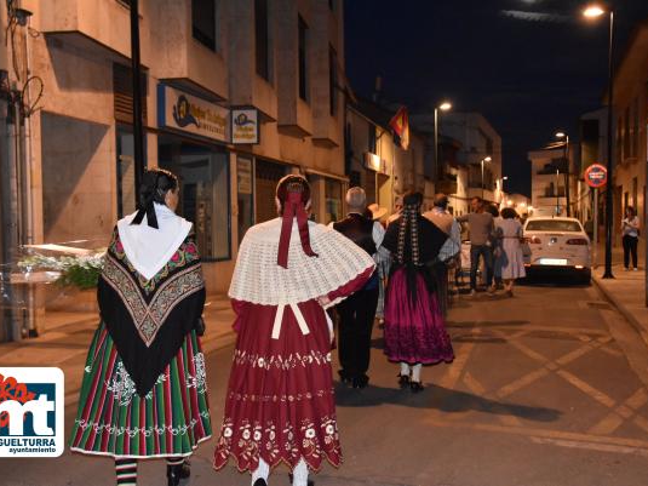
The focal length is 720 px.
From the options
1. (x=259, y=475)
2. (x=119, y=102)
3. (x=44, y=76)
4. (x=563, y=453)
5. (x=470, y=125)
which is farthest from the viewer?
(x=470, y=125)

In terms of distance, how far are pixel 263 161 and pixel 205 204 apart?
3.51 meters

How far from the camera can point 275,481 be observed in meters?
4.65

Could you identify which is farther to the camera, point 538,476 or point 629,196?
point 629,196

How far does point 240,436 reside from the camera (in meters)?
4.23

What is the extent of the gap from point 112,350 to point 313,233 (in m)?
1.35

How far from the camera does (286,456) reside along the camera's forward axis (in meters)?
4.18

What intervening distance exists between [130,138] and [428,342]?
26.5 ft

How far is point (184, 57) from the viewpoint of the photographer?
13382 millimetres

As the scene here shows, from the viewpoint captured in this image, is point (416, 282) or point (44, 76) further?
point (44, 76)

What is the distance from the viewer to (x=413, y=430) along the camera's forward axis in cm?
563

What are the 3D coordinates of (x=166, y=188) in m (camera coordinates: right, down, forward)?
(-0.91, -0.32, 4.15)

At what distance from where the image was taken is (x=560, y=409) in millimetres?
6292

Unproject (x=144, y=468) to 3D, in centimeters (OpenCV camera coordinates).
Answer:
(-124, 155, 494)

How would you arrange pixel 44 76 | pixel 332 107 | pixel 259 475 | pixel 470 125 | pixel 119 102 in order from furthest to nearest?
pixel 470 125 > pixel 332 107 > pixel 119 102 > pixel 44 76 > pixel 259 475

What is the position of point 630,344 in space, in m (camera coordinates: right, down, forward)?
(4.00, 1.33, 9.46)

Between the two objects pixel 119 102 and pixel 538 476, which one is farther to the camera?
pixel 119 102

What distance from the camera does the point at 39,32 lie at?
10.1 metres

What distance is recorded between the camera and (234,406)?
428 cm

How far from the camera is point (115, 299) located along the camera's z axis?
13.3ft

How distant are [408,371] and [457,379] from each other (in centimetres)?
57

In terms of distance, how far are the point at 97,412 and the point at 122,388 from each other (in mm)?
196

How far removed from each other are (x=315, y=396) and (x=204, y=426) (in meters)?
0.67
